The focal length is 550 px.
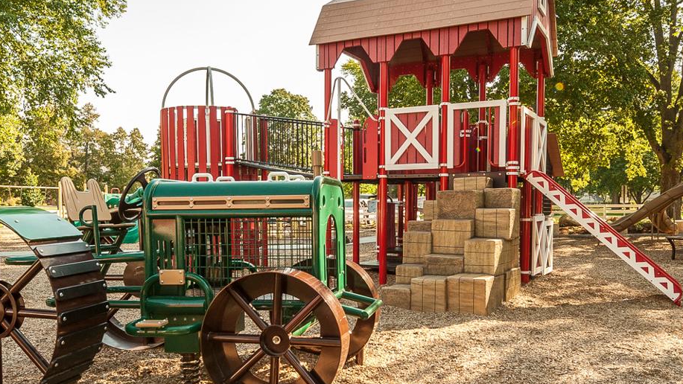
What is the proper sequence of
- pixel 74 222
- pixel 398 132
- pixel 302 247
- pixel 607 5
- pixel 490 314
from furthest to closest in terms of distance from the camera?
pixel 607 5 > pixel 398 132 > pixel 490 314 > pixel 74 222 > pixel 302 247

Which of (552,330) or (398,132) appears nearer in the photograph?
(552,330)

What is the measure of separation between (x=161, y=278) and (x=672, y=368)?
15.3ft

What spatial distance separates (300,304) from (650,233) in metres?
18.4

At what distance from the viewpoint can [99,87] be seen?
18.8 meters

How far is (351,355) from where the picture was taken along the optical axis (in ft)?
16.7

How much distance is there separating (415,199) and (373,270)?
6.70 feet

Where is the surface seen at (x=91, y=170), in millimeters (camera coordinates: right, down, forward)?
(-22836, -2046, 53105)

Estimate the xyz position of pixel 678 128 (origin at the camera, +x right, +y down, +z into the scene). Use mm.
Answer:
(11297, -2113, 17277)

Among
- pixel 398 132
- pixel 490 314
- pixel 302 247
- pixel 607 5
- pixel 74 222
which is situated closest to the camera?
pixel 302 247

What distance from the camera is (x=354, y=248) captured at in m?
10.3

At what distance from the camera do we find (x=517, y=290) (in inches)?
340

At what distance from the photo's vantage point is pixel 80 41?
18.0 meters

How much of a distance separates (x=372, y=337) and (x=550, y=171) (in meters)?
7.53

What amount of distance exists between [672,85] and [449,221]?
15.2 metres

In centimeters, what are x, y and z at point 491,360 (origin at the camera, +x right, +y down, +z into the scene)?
(150, 165, 531)

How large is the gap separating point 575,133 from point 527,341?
17867 millimetres

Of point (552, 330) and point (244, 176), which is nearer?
point (552, 330)

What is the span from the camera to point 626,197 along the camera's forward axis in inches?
2223

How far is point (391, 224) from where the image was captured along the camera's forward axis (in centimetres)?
1265

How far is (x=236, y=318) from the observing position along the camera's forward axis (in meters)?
4.32

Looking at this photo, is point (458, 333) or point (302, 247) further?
point (458, 333)

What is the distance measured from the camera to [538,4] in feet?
31.0
